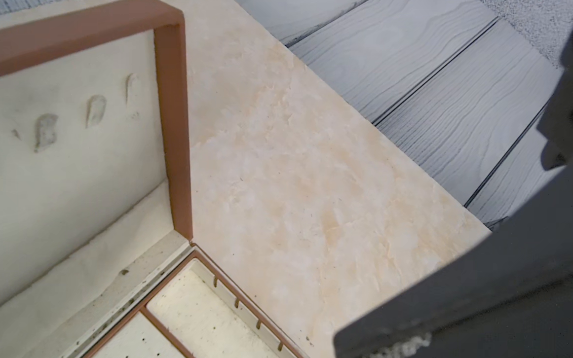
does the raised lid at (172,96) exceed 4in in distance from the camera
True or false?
True

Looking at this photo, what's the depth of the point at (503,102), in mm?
557mm

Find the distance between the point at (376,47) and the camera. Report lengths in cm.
59.6cm

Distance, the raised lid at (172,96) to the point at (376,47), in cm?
49.6cm

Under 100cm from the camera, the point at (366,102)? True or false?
True

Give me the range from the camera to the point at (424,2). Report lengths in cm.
54.2cm

